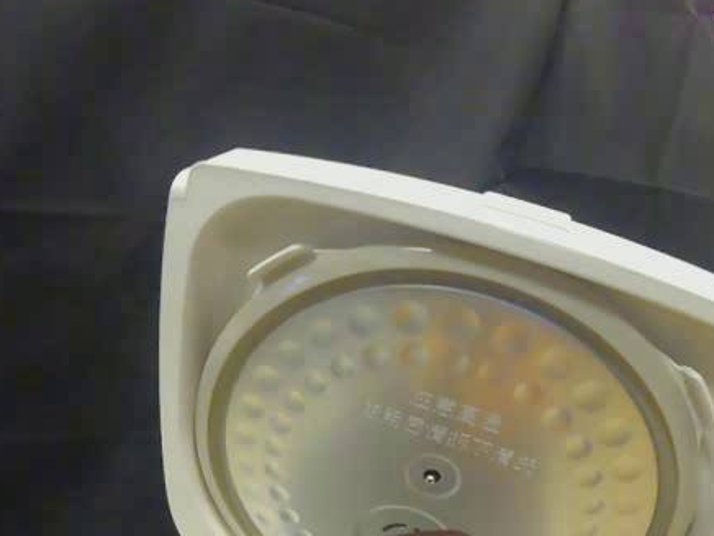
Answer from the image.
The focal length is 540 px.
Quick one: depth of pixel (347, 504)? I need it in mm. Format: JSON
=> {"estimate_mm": 183}
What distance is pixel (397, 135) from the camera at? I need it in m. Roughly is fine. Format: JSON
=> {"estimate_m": 0.80}
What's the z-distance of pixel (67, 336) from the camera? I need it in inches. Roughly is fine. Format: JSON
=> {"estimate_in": 31}
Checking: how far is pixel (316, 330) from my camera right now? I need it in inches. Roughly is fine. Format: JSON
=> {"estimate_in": 7}
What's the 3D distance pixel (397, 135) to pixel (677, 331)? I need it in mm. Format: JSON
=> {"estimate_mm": 715}
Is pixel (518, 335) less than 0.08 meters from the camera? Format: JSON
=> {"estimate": false}
